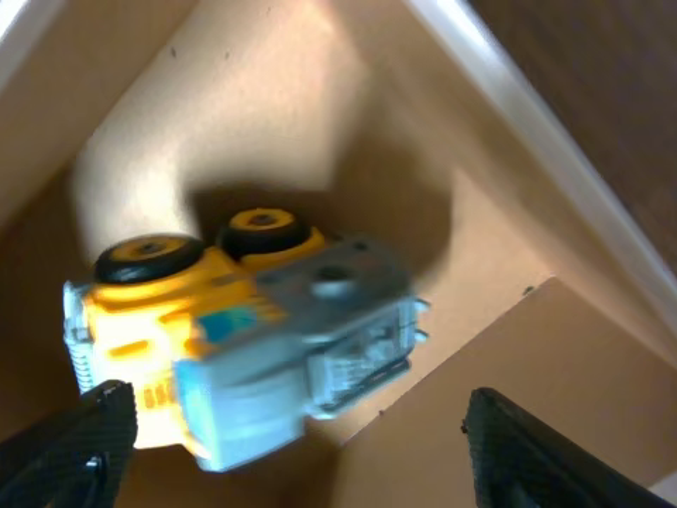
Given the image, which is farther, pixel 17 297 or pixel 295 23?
pixel 17 297

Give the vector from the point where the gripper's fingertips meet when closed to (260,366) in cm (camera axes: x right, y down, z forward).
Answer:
(-1.0, -0.8, 1.4)

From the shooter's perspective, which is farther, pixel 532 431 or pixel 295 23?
pixel 295 23

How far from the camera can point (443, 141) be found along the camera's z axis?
0.594ft

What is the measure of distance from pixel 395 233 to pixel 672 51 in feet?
0.41

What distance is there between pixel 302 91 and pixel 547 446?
0.453 feet

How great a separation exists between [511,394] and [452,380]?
3.1cm

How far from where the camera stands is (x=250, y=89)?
164mm

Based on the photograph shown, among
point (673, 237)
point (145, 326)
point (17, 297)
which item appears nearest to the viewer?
point (145, 326)

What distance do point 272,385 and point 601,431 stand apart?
11.0cm

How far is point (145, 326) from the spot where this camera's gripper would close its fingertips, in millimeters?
50

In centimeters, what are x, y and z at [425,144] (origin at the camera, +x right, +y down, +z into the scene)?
(3.3, -4.3, 18.2)

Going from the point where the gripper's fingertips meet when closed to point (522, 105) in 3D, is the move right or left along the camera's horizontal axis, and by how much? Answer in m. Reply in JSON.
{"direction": "right", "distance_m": 0.041}

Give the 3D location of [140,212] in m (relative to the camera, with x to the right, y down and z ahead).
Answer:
(-0.079, -0.017, 0.176)

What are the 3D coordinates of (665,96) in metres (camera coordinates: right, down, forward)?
(0.128, -0.062, 0.190)

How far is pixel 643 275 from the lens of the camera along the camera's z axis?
10.4cm

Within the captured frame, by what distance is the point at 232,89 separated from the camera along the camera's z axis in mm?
163

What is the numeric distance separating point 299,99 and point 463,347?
13.5cm

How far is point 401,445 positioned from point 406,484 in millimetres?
19

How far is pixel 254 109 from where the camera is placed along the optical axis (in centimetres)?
16.7

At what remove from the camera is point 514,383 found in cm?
18.8

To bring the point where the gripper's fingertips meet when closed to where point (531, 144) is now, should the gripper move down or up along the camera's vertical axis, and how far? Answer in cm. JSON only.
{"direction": "up", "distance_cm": 5.5}

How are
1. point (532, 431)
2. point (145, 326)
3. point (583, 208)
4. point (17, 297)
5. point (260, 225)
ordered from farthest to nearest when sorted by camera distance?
point (17, 297)
point (260, 225)
point (145, 326)
point (583, 208)
point (532, 431)

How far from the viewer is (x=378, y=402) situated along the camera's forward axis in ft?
0.75

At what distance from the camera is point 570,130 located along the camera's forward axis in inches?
7.48

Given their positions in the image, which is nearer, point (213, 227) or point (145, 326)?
point (145, 326)

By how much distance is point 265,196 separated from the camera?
0.593 feet
